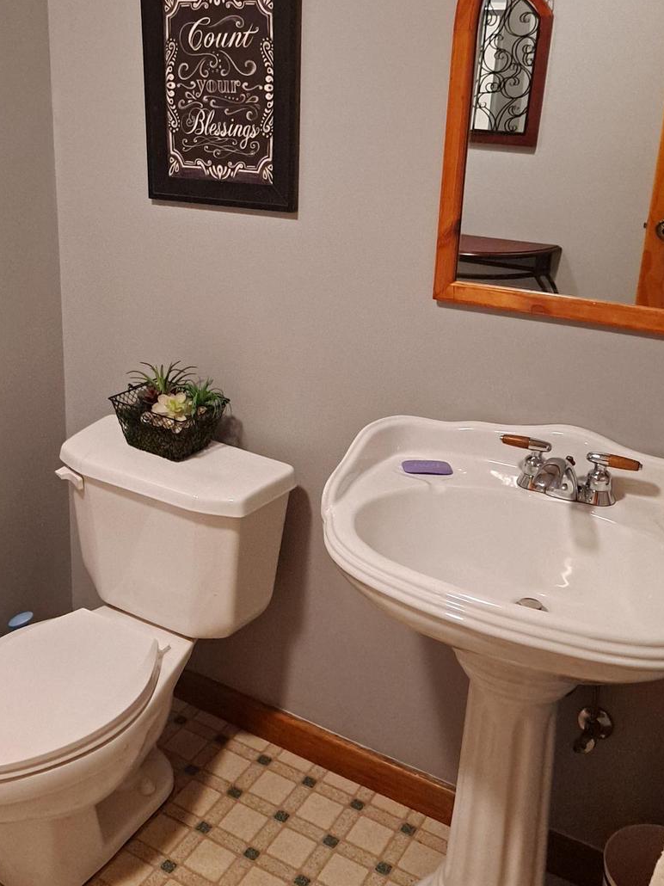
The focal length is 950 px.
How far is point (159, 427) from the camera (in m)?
1.994
